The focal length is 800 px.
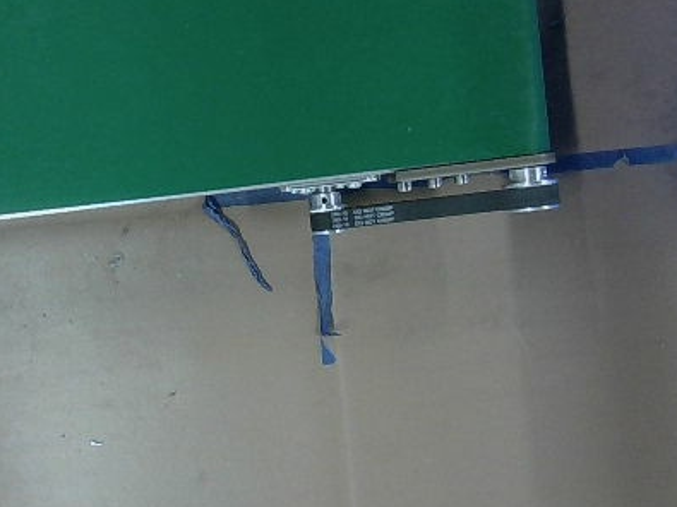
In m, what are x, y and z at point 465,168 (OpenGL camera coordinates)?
(0.061, 0.041, -0.388)

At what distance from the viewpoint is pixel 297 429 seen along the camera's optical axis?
0.462 metres

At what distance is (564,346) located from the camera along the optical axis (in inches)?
18.68

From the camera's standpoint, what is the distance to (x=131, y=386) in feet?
1.483

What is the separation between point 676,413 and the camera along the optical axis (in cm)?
48.3

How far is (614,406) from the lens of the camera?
479 millimetres

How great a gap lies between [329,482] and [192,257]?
0.505 feet

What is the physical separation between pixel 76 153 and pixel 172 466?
0.193m

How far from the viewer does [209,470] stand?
1.506ft

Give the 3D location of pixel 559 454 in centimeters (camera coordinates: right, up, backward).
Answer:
(13.0, -11.9, -47.8)

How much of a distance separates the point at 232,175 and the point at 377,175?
2.75 inches

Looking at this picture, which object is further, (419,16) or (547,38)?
(547,38)

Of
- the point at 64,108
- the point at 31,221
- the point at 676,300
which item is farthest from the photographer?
the point at 676,300

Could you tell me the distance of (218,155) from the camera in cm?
37.9

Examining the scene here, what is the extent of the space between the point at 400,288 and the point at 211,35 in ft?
0.587

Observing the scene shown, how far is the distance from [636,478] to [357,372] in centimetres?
17.9

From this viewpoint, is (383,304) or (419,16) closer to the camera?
(419,16)

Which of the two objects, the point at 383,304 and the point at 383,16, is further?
the point at 383,304

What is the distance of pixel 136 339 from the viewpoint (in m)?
0.451

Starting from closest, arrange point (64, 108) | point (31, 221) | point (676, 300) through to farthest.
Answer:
point (64, 108), point (31, 221), point (676, 300)

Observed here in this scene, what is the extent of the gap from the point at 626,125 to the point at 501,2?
0.128 m

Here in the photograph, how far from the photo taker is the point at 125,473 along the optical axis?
45.5 centimetres

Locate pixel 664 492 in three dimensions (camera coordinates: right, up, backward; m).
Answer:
(0.194, -0.143, -0.485)
